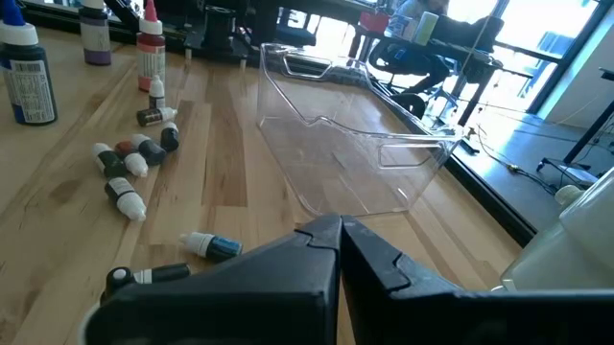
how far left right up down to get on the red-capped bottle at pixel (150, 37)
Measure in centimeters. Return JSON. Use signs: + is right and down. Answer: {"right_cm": -23.0, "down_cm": -8.0}
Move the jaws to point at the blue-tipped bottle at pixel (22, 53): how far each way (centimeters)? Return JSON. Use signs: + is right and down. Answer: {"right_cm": -28.0, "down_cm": -5.9}
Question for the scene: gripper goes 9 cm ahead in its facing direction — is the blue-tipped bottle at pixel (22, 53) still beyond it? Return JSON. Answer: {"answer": true}
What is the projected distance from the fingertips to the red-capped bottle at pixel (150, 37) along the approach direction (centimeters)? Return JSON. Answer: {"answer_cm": 35.4}
